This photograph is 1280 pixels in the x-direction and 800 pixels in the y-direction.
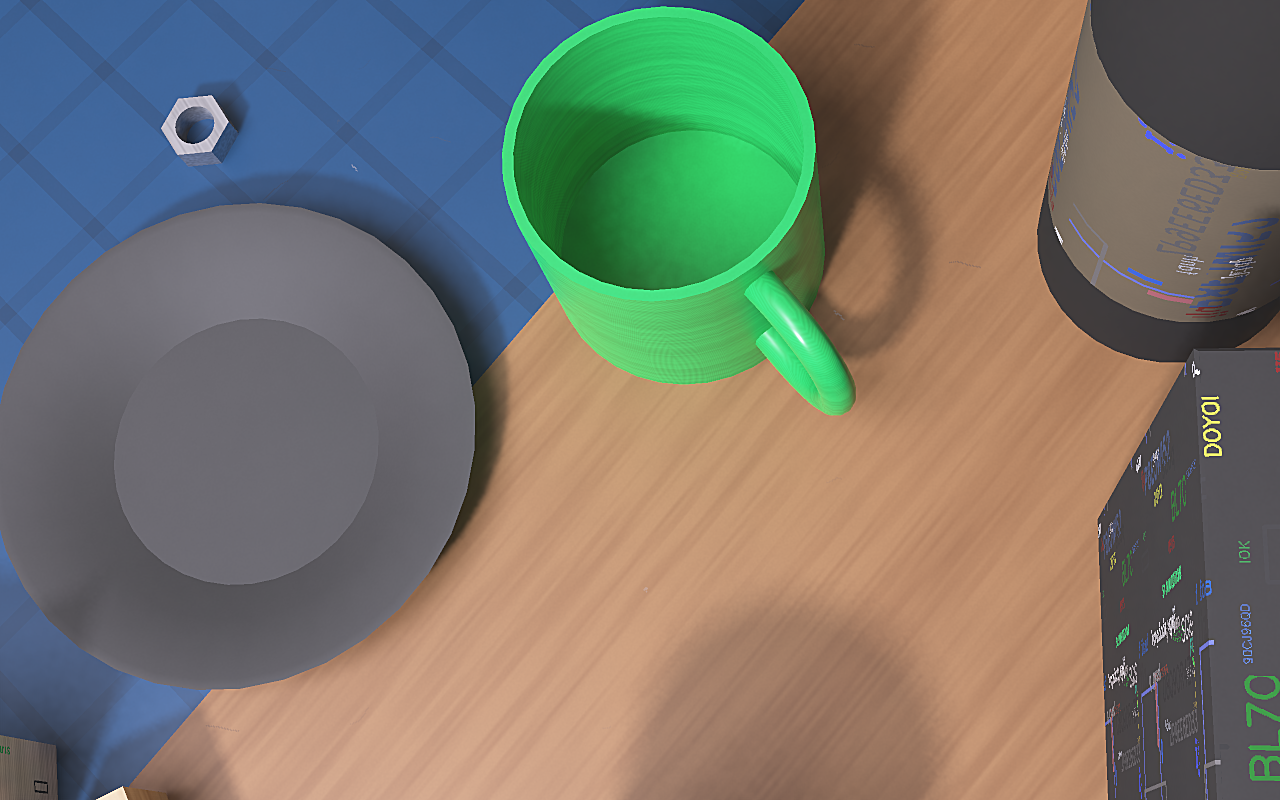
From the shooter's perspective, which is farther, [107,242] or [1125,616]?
[107,242]

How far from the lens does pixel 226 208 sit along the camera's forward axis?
0.574 metres

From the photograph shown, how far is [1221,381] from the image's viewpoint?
365 millimetres

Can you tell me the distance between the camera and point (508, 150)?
1.634ft

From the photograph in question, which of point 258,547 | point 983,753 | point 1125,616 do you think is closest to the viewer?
point 1125,616

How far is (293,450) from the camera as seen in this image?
0.566 m

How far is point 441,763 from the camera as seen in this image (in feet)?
1.773

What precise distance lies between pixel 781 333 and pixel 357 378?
147mm

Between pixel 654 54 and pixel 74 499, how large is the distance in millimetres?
219

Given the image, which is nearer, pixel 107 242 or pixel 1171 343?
pixel 1171 343

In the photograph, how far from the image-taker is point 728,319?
0.509 meters

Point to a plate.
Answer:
[234,446]

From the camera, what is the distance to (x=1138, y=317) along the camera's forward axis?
1.680 ft

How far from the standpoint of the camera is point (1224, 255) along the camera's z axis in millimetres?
453

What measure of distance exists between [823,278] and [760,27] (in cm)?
8.6

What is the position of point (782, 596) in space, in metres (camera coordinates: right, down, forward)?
(0.041, 0.057, 0.541)

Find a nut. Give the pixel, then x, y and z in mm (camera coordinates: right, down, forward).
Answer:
(190,116), at (-144, -91, 599)

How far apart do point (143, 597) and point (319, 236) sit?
12.0 cm

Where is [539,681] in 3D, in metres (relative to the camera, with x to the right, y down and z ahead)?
(-0.029, 0.082, 0.543)
